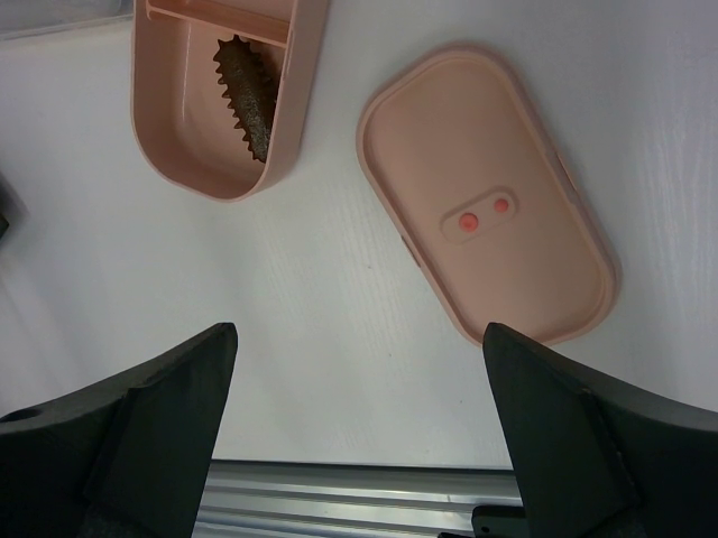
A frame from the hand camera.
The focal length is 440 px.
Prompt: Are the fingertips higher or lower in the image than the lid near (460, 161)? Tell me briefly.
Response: The fingertips are lower in the image.

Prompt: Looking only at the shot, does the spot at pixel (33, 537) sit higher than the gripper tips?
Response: No.

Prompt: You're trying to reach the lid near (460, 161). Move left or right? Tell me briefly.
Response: Easy: right.

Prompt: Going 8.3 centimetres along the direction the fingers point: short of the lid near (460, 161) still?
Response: yes

